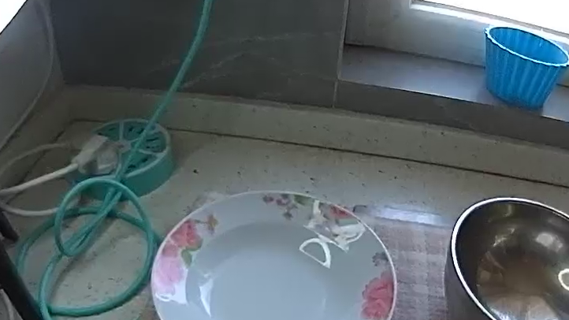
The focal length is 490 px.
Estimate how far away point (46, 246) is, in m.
0.424
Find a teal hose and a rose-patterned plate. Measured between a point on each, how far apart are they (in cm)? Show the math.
Teal hose: pixel (73, 244), depth ≈ 41.1 cm
Rose-patterned plate: pixel (270, 287), depth ≈ 37.7 cm
Gap across the image ≈ 19.1 cm
Depth gap = 41.1 - 37.7 = 3.4 cm
Total distance = √(gap across the image² + depth gap²) = √(19.1² + 3.4²) = 19.4 cm
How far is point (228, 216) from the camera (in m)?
0.396
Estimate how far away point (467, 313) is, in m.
0.302
